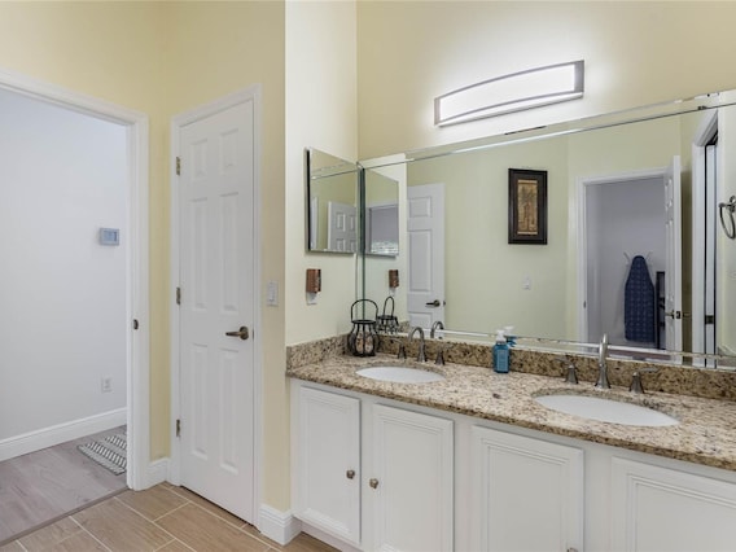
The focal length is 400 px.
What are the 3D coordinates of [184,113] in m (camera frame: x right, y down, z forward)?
(-1.04, -0.92, 2.28)

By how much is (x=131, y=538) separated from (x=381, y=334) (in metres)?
1.52

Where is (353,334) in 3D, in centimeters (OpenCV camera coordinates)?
(-8, 31, 216)

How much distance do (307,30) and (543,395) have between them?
1.97 m

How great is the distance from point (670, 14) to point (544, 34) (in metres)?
0.45

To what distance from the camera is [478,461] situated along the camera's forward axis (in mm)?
1362

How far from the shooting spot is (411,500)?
152cm

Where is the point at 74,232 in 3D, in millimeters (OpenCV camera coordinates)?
(-2178, -322, 2969)

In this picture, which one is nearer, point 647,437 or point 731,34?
point 647,437

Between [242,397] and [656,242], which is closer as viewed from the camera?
[656,242]

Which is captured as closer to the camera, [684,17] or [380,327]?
[684,17]

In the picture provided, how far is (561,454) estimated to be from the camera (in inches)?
47.6

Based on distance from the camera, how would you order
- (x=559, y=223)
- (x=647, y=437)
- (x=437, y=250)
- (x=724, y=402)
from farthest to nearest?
(x=437, y=250), (x=559, y=223), (x=724, y=402), (x=647, y=437)

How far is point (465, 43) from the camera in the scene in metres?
1.99

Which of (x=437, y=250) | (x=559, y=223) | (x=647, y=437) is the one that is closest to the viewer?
(x=647, y=437)

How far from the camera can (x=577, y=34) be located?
67.8 inches

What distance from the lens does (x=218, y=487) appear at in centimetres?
214

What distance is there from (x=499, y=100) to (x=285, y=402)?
1706mm

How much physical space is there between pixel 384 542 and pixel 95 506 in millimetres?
1614

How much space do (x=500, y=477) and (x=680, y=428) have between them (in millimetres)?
537

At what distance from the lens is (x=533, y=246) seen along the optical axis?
1851 mm

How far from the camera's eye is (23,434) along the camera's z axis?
106 inches

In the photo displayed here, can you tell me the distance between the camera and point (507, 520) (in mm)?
1309
